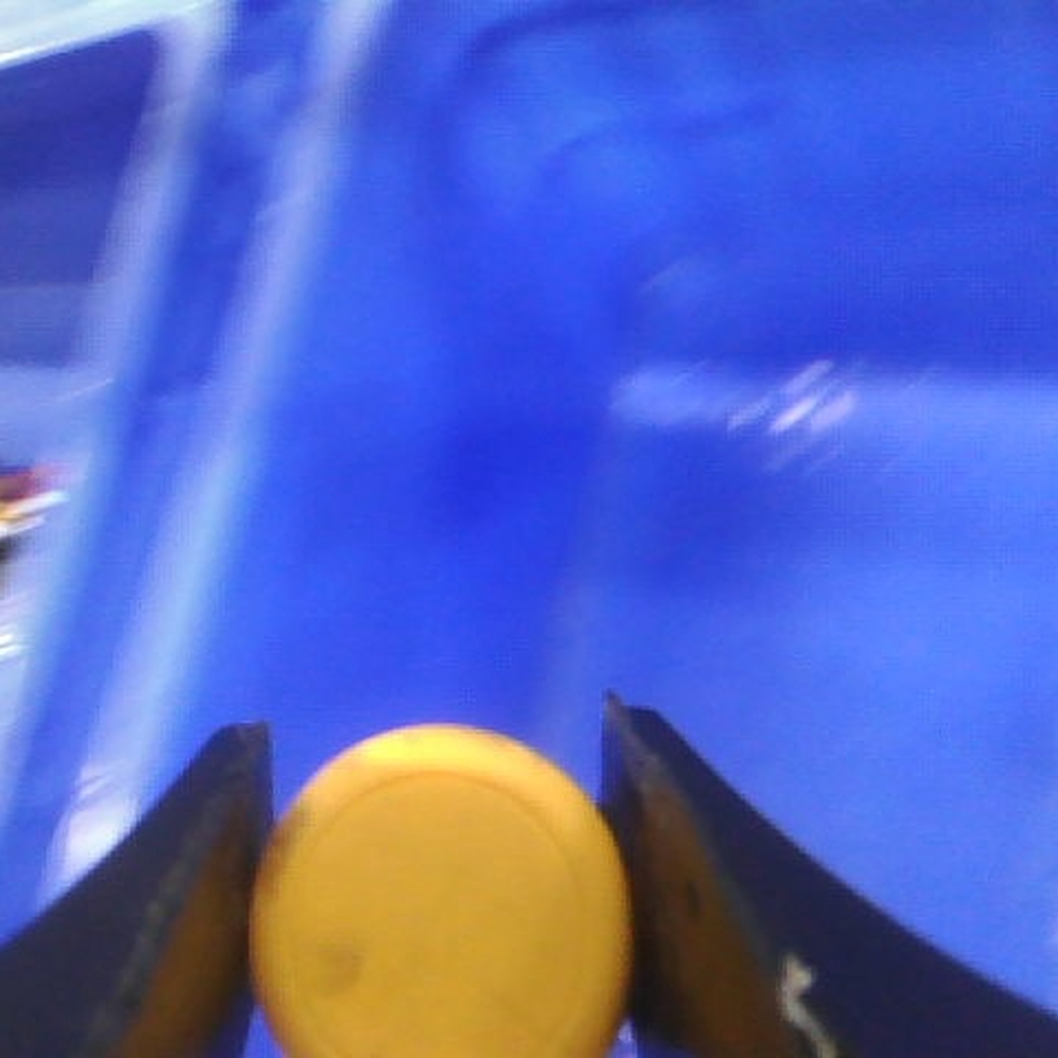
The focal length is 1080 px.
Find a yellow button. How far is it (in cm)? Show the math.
Pixel: (439, 904)
Opposite edges: (256, 891), (624, 891)
Apparent size = 624 - 256 = 368 px
Actual size ≈ 3.2 cm
Depth = focal length · actual size / apparent size = 1080 · 3.2 / 368 = 9.4 cm
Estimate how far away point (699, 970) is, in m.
0.084
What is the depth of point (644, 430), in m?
0.345
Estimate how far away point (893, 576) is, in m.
0.293
